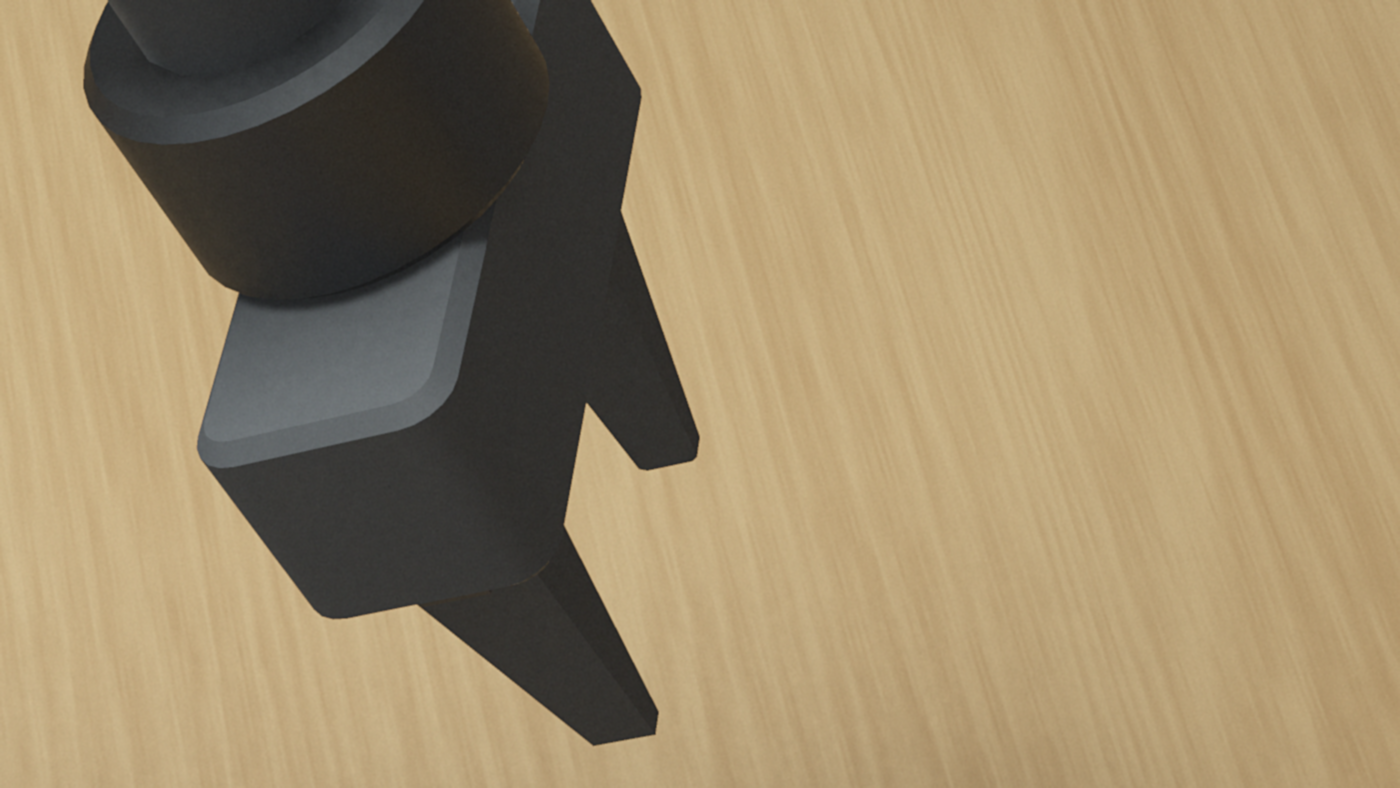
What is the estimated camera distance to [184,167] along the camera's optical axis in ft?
1.761

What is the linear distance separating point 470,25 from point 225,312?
0.437 meters

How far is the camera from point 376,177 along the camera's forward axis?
1.763 feet

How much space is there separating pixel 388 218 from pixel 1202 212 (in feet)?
1.554

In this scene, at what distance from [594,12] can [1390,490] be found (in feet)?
1.255

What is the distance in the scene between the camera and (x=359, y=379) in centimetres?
53.8

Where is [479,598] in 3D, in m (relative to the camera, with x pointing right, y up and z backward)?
(-0.037, -0.034, -0.581)

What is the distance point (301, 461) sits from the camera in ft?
1.765

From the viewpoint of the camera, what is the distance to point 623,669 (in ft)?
1.994

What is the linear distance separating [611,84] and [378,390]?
10.5 cm

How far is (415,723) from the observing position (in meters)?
0.899

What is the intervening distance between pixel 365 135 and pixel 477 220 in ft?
0.100

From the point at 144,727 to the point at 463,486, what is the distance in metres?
0.383

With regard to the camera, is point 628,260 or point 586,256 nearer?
point 586,256

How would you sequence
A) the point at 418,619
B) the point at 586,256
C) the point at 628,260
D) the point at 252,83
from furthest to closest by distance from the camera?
the point at 418,619 > the point at 628,260 > the point at 586,256 > the point at 252,83

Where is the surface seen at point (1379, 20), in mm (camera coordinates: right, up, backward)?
(197, 108, -1009)

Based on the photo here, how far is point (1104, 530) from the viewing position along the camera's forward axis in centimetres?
92.3

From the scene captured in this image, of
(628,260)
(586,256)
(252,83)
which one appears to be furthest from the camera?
(628,260)

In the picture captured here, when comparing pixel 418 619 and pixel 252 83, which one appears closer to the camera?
pixel 252 83

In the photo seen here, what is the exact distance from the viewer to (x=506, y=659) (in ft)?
1.962

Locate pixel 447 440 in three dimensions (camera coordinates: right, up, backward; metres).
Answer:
(-0.039, -0.007, -0.533)

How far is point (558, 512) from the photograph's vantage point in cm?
55.8

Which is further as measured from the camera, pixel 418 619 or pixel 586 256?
pixel 418 619
